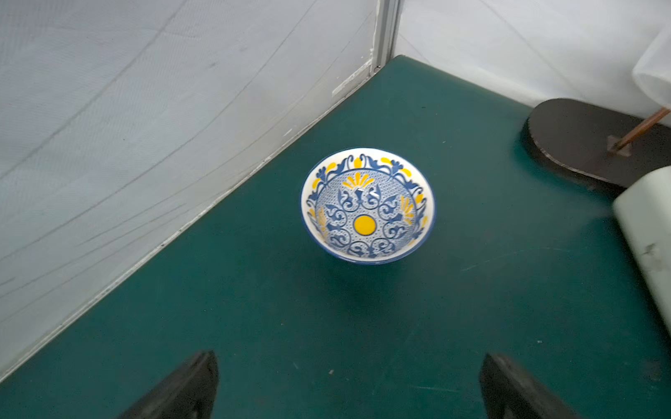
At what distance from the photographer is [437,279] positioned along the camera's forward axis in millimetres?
262

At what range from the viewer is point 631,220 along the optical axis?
270mm

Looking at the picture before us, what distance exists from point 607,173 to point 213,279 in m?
0.460

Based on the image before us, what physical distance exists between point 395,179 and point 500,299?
145mm

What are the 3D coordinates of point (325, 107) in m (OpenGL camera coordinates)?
(-0.015, 0.161, -0.476)

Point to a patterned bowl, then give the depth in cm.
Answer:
(367, 205), 29.7 cm

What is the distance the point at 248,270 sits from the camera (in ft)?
0.889

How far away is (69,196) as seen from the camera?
22.7 centimetres

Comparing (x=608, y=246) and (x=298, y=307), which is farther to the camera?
(x=608, y=246)

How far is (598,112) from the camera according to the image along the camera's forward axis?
370 mm

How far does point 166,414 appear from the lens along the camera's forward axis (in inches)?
2.92

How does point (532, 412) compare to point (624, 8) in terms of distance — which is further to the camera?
point (624, 8)

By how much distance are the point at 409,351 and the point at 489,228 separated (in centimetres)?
15.5

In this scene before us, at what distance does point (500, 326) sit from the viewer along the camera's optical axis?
236 mm

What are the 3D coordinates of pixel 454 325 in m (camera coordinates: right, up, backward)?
(0.105, -0.095, -0.238)

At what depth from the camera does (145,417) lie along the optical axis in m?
0.069

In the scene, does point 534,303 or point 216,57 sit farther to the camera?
point 216,57

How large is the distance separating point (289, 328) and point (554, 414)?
0.674 feet
